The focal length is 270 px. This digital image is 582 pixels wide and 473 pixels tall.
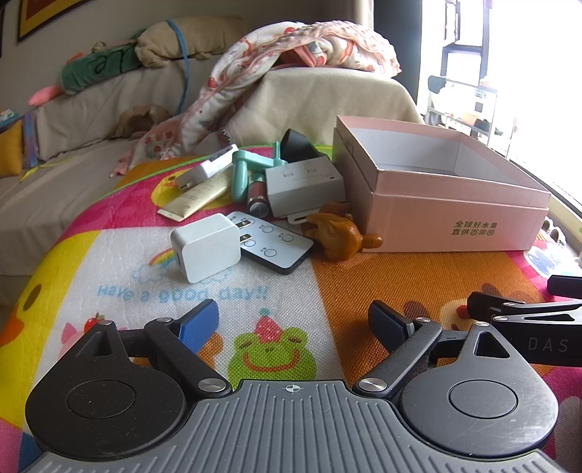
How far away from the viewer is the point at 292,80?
377 millimetres

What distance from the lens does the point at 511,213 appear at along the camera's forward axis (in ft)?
0.586

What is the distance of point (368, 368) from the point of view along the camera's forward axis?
0.421 feet

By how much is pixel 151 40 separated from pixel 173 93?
0.244 meters

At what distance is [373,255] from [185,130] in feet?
1.312

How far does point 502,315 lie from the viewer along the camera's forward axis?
10.9 cm

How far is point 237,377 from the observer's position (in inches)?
4.87

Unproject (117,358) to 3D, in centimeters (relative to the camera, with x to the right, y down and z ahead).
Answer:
(-5.1, 3.5, 6.3)

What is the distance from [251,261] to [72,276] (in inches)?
5.98

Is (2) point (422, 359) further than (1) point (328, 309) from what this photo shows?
No

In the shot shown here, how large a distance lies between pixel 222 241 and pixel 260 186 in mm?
92

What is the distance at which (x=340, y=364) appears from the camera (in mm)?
131

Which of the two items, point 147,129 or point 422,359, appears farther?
point 147,129

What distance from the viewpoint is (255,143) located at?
16.37 inches

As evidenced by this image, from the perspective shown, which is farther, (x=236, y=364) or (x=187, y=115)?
(x=187, y=115)

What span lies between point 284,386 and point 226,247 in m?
0.130

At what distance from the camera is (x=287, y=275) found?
0.186m

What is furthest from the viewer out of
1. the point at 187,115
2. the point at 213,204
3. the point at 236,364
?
the point at 187,115

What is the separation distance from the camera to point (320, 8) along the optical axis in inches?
30.08

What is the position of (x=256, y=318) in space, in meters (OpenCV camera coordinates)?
(-0.021, 0.046, 0.156)

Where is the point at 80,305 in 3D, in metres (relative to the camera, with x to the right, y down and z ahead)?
(-0.150, 0.046, 0.147)

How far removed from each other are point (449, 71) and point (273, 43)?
2.942 metres

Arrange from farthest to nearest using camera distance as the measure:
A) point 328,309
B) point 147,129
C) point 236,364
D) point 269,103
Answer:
point 147,129, point 269,103, point 328,309, point 236,364
